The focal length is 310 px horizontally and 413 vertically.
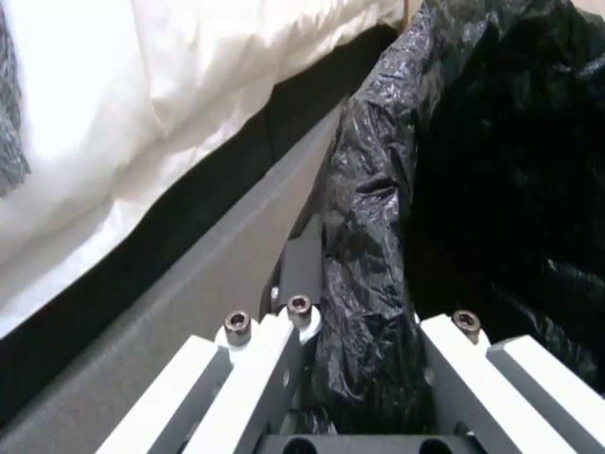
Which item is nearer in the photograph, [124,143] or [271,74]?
[124,143]

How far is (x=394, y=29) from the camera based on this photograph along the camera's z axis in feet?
3.370

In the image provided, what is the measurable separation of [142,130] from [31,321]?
154 mm

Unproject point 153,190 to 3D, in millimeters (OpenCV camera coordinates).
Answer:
(-147, -28, 300)

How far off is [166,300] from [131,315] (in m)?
0.038

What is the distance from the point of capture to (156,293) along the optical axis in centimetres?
35.6

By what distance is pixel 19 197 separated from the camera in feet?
0.590

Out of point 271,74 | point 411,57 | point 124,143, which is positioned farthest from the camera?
point 271,74

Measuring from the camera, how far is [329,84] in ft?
2.318

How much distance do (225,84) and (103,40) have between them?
145 mm

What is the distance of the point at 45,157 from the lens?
0.189m

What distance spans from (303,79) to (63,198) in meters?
0.459

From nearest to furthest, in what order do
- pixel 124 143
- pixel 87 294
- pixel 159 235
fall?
pixel 124 143 → pixel 87 294 → pixel 159 235

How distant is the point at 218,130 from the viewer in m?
0.374

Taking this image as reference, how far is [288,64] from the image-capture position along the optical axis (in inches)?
19.26

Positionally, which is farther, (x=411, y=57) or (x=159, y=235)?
(x=159, y=235)

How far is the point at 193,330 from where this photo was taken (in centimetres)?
40.6

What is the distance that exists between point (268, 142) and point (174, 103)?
242 mm

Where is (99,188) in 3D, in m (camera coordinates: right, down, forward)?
(-0.154, -0.023, 0.232)

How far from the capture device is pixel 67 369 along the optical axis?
293mm

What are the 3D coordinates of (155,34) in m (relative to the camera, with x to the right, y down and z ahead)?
(-0.127, -0.124, 0.263)

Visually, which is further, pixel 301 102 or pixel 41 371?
pixel 301 102

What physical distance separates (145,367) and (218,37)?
286mm
